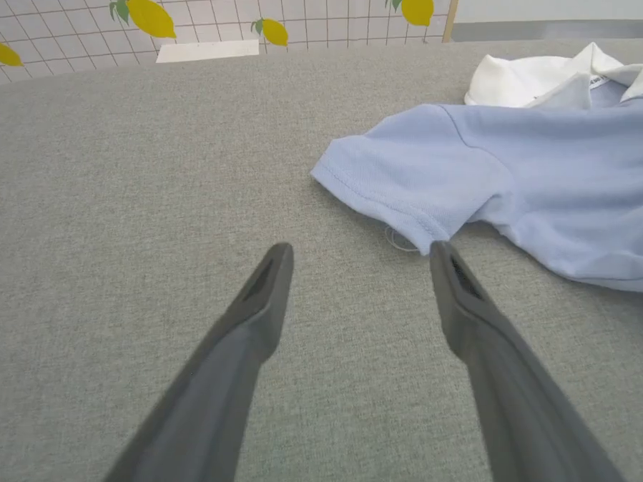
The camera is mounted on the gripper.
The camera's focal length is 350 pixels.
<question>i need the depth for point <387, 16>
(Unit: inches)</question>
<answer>30.7in.</answer>
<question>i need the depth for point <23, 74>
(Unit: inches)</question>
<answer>31.1in.</answer>
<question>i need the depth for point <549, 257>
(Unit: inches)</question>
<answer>7.8in.</answer>
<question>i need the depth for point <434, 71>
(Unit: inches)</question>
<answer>12.9in.</answer>
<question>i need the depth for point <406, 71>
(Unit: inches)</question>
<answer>12.9in.</answer>
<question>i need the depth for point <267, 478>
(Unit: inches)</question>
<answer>6.3in.</answer>
